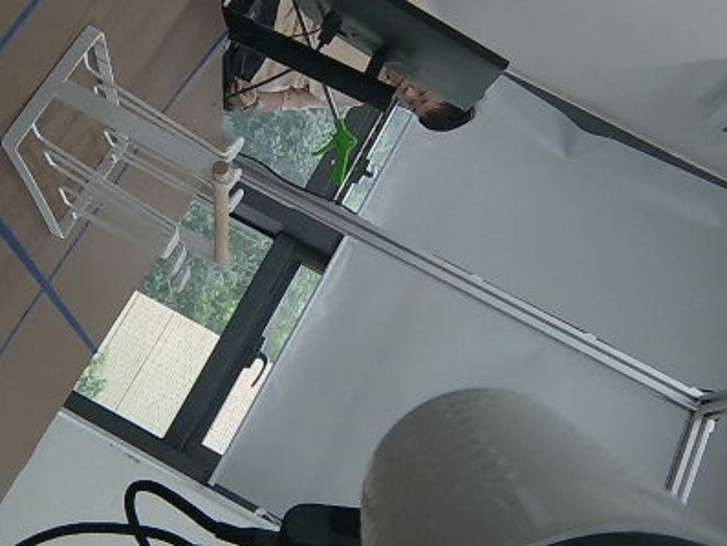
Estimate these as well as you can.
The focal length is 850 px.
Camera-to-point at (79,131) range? 0.81 meters
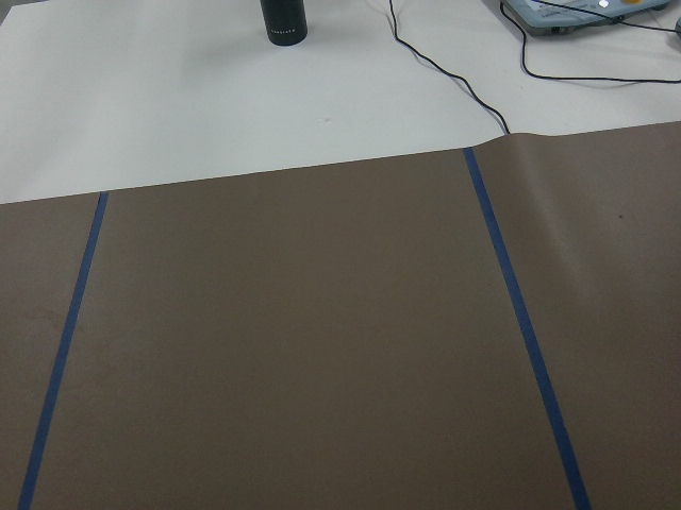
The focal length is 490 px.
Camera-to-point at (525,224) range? 0.47 meters
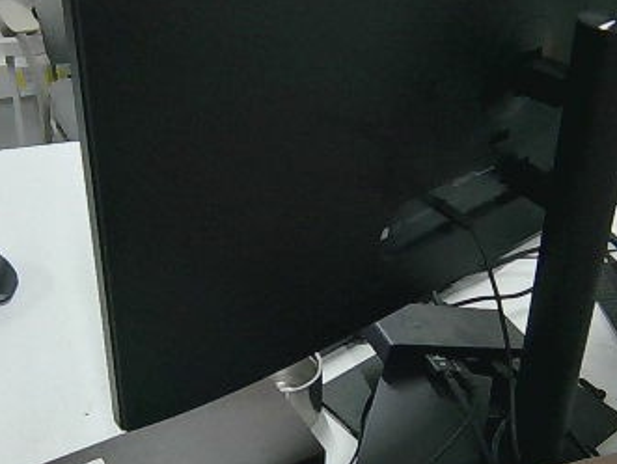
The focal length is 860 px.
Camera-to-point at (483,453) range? 0.59 meters
